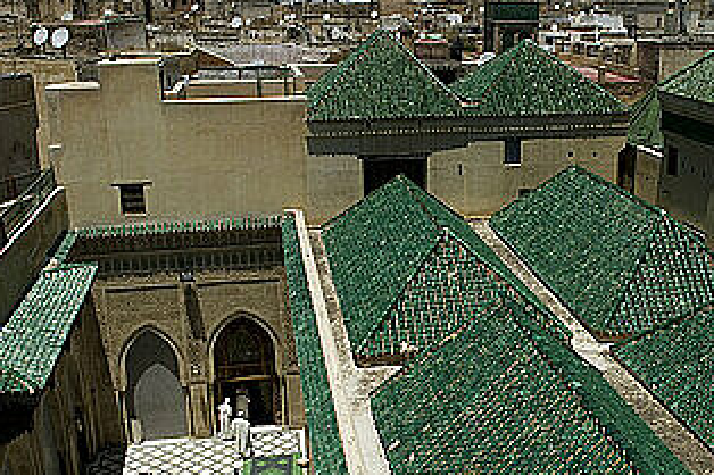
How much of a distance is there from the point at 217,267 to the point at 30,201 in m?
4.03

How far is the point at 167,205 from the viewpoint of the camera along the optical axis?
69.3 feet

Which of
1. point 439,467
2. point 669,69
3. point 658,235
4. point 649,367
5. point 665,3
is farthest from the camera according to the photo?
point 665,3

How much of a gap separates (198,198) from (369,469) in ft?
37.0

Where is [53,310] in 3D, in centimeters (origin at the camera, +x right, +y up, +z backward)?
(-510, -125, -1727)

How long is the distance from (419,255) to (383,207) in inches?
151

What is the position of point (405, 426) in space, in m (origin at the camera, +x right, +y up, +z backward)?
(0.57, -2.20, -11.32)

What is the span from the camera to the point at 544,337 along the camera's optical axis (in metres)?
11.5

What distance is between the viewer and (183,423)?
22623mm

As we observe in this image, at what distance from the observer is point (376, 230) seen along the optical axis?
1767 cm

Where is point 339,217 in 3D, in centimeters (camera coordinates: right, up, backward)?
(-33, 41, -2030)

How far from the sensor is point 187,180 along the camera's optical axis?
21046 millimetres

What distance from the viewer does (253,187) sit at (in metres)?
20.9

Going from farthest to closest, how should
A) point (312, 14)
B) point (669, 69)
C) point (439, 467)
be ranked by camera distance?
point (312, 14), point (669, 69), point (439, 467)

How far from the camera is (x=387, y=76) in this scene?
2040cm

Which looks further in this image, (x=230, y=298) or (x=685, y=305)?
(x=230, y=298)

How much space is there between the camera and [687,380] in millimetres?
11556

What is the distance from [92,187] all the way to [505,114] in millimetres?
8666

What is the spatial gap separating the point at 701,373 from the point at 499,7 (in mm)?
15007

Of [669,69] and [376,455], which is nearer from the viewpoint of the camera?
[376,455]

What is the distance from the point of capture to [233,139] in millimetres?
20668

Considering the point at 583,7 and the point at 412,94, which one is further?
the point at 583,7

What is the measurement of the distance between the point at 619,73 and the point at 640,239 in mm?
17509
